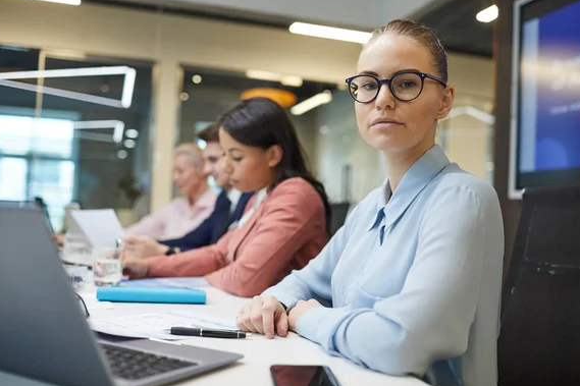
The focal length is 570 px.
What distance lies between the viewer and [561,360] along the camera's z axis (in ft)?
3.71

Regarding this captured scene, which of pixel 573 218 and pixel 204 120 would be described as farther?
pixel 204 120

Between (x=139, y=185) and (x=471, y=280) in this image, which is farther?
(x=139, y=185)

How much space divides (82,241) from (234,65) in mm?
3029

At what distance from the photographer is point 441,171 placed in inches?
41.8

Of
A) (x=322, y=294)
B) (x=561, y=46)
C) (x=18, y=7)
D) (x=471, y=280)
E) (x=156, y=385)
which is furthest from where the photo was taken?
(x=18, y=7)

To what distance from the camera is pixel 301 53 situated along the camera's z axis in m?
5.20

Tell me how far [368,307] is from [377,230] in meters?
0.18

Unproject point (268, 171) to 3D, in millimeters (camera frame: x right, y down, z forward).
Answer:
(-78, -78, 2080)

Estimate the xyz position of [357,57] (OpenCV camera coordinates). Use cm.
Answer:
(14, -28, 119)

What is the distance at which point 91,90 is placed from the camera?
5.00m

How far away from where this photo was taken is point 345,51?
489 cm

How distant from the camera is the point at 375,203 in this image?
1266 millimetres

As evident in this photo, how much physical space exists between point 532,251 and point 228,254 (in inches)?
43.4

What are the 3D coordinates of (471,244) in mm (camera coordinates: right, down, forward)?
(285, 82, 890)

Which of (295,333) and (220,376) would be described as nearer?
(220,376)

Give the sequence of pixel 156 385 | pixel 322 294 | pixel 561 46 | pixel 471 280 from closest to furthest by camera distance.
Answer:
pixel 156 385, pixel 471 280, pixel 322 294, pixel 561 46

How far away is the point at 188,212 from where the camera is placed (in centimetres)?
390

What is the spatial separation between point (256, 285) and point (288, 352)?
0.72 metres

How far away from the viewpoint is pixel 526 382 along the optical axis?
1.19 metres

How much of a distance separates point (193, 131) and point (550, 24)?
3258 millimetres

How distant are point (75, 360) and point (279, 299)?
0.62m

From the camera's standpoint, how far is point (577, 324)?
1110 mm
